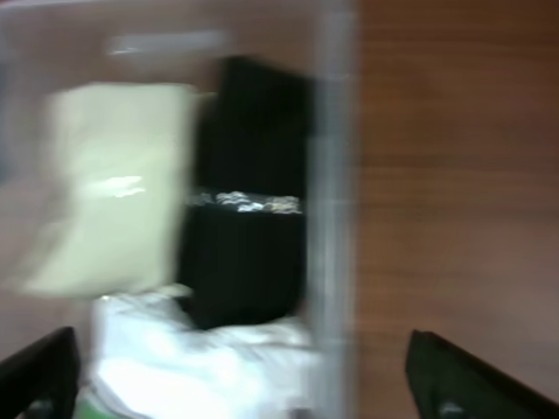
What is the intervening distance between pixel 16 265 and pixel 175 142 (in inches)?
6.72

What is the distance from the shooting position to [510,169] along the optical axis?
0.357m

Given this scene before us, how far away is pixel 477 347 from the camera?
1.105 ft

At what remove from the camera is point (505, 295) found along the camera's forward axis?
1.121 ft

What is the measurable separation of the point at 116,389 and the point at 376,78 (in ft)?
1.199

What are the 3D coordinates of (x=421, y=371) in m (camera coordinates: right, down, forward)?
(0.033, 0.038, 0.090)

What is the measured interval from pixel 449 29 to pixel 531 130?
0.123m

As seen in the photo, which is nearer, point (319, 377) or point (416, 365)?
point (416, 365)

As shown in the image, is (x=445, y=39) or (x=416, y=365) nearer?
(x=416, y=365)

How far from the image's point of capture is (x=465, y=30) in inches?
14.94

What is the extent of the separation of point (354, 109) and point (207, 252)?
0.202 m

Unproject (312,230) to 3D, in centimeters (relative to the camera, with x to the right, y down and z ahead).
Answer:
(2.6, 1.7, 31.2)

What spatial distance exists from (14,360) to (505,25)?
45.9cm

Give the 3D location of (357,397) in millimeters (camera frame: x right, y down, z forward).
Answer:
(68, 164, 336)

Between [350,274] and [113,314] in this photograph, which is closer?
[113,314]

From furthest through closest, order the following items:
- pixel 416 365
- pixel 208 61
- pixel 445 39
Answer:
pixel 445 39
pixel 208 61
pixel 416 365

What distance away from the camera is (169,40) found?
28.6 centimetres

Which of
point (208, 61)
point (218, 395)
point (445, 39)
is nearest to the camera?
point (218, 395)

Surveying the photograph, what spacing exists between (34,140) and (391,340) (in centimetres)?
36.0

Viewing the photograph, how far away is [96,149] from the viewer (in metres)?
0.302

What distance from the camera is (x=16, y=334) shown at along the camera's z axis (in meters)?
0.359

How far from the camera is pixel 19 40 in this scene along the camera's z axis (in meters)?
0.283

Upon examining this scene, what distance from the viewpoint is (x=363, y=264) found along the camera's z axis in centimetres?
35.3
